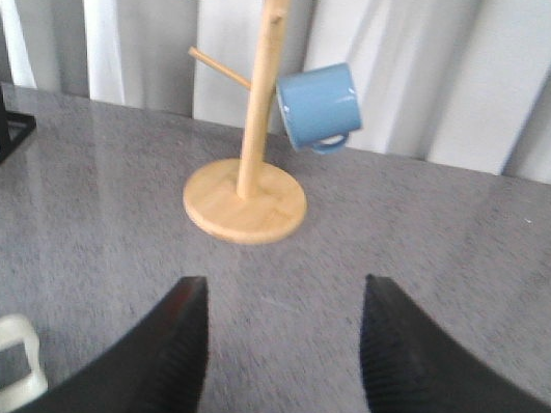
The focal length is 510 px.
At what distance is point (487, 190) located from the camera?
0.649m

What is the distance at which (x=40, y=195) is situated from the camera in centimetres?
52.0

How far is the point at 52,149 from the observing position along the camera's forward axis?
577 millimetres

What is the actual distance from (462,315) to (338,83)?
24.6 centimetres

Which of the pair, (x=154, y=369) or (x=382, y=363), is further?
(x=382, y=363)

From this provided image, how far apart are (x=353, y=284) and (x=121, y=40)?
40.4cm

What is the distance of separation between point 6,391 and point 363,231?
13.97 inches

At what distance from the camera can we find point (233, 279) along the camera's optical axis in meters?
0.476

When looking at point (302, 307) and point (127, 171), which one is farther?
point (127, 171)

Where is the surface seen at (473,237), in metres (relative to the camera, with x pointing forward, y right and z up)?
(0.575, 0.223, -0.034)

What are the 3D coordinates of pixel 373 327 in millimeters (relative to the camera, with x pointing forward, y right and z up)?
(104, 20, -24)

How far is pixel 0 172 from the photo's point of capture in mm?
535

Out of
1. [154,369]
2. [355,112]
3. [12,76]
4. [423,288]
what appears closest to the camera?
[154,369]

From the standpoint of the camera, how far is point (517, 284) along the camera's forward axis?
526 millimetres

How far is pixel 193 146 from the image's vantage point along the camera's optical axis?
0.628 m

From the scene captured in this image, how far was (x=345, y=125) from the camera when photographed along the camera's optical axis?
0.476 meters

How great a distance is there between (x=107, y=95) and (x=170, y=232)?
271mm

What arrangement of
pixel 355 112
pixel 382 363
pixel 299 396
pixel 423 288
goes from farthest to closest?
pixel 423 288 > pixel 355 112 > pixel 299 396 > pixel 382 363

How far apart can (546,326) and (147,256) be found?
38.2 cm

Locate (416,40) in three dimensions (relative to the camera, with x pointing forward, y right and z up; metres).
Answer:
(0.574, 0.160, 0.188)

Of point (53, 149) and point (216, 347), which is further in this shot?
point (53, 149)

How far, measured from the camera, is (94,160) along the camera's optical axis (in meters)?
0.577

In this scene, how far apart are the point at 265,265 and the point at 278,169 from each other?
145mm
